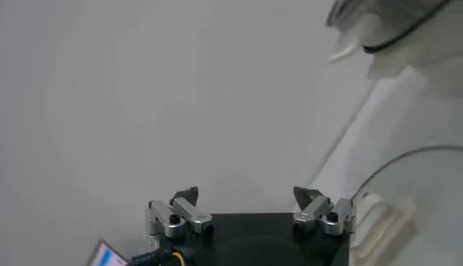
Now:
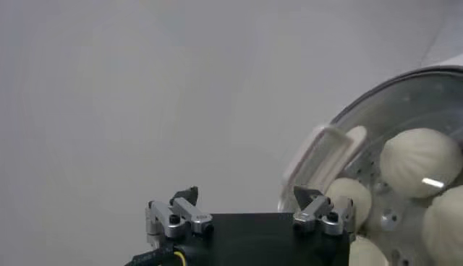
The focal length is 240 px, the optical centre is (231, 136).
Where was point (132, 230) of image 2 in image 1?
[196, 73]
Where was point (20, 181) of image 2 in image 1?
[108, 32]
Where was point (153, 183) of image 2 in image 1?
[212, 30]
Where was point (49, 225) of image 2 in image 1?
[132, 68]
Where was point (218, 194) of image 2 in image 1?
[271, 40]
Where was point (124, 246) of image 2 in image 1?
[190, 87]
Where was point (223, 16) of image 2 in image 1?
out of view
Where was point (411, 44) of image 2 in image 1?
out of view
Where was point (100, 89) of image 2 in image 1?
out of view
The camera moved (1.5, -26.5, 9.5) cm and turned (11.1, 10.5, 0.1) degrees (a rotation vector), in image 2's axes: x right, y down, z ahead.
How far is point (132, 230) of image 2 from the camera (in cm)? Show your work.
Match in image 1: (196, 73)
Lens distortion: small
Without the rotation = (196, 73) rotated by (-11.1, -10.5, -0.1) degrees = (151, 119)
Shift in y = 119 - 230 = -111 px
Pixels from centre = 119 - 136 = -17 px
Depth = (focal length × move down - pixels from centre × move ahead) / shift = (240 × (-26.5) - (-17) × 9.5) / (-111) = (-6360 - (-161.5)) / (-111) = -6198.5 / (-111) = 55.8 cm
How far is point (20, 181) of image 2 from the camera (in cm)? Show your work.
Match in image 1: (108, 32)
Lens distortion: small
Without the rotation = (108, 32) rotated by (-11.1, -10.5, -0.1) degrees = (57, 75)
Shift in y = 75 - 181 = -106 px
Pixels from centre = 75 - 136 = -61 px
Depth = (focal length × move down - pixels from centre × move ahead) / shift = (240 × (-26.5) - (-61) × 9.5) / (-106) = (-6360 - (-579.5)) / (-106) = -5780.5 / (-106) = 54.5 cm
